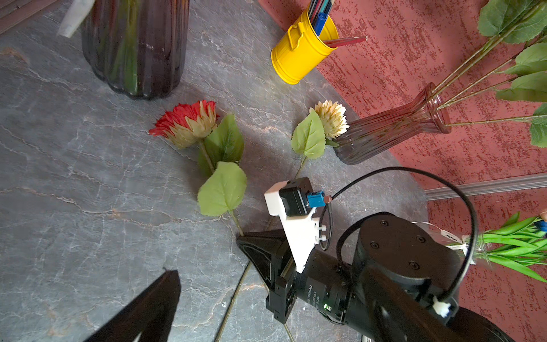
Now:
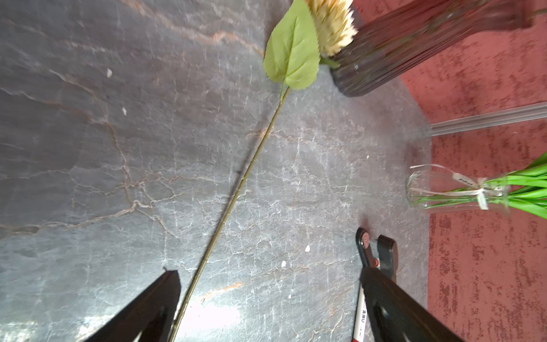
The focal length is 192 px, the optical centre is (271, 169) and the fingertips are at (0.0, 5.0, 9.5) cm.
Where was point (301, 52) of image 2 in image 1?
[314, 137]
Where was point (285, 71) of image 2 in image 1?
[304, 147]
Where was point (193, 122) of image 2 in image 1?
[251, 174]
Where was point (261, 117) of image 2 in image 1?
[288, 174]
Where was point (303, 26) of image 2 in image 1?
[315, 124]
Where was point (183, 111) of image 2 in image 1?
[247, 168]
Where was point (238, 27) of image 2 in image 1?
[277, 123]
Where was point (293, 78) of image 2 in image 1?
[309, 152]
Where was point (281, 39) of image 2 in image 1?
[302, 130]
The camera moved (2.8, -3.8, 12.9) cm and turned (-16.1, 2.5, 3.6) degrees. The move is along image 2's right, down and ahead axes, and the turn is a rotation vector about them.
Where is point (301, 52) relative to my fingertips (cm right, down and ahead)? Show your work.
In image 1: (314, 137)
Lens distortion: small, but non-square pixels can throw off triangulation
Depth by eye ≈ 24.3 cm
Right of the camera ≈ 3.9 cm
Down from the camera ≈ -13.9 cm
Offset = (right, down, depth) - fingertips = (3.9, -13.9, 24.3) - (0.0, 5.0, 9.5) = (3.9, -18.9, 14.8) cm
Between the fingers? no
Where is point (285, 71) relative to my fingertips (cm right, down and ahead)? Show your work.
In image 1: (304, 147)
Lens distortion: small, but non-square pixels can throw off triangulation
Depth by eye ≈ 24.7 cm
Right of the camera ≈ 1.9 cm
Down from the camera ≈ -11.9 cm
Offset = (right, down, depth) - fingertips = (1.9, -11.9, 24.7) - (0.0, 5.0, 9.5) = (1.9, -16.9, 15.2) cm
Between the fingers? no
